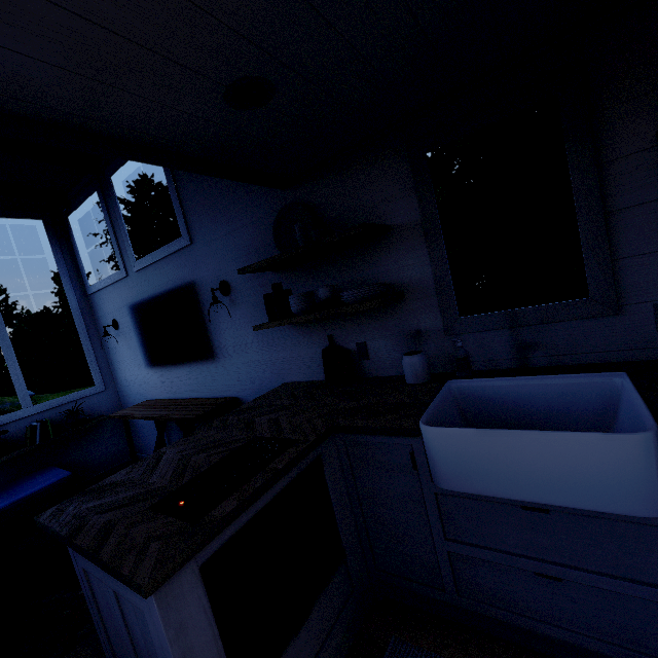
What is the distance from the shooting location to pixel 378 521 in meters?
1.72

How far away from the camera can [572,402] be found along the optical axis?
5.00 ft

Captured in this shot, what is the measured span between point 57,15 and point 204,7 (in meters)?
0.38

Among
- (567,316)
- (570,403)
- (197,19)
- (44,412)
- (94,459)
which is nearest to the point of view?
(197,19)

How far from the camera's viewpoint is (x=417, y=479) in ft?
5.05

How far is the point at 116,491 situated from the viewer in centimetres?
154

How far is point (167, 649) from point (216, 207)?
283 centimetres

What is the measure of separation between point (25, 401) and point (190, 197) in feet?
10.8

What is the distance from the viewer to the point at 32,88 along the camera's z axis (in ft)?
3.53

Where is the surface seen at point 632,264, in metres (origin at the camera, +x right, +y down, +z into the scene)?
(1.40, -0.30, 1.52)

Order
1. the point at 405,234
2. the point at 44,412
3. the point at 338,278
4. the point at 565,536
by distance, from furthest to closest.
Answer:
the point at 44,412 → the point at 338,278 → the point at 405,234 → the point at 565,536

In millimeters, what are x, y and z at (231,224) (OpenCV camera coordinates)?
(-838, -900, 2838)

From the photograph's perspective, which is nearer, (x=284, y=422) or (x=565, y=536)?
(x=565, y=536)

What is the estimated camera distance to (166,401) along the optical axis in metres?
3.92

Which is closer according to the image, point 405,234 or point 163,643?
point 163,643

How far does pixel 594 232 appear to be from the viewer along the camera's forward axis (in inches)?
61.0

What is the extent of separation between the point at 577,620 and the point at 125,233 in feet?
15.3

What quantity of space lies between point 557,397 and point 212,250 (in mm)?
2828

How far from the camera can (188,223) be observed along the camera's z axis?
10.3 ft

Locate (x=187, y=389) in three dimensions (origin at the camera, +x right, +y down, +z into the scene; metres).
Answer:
(-1.63, 0.69, 3.78)

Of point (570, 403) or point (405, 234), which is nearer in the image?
point (570, 403)

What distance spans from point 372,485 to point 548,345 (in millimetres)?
1195

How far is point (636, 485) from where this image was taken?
104 centimetres
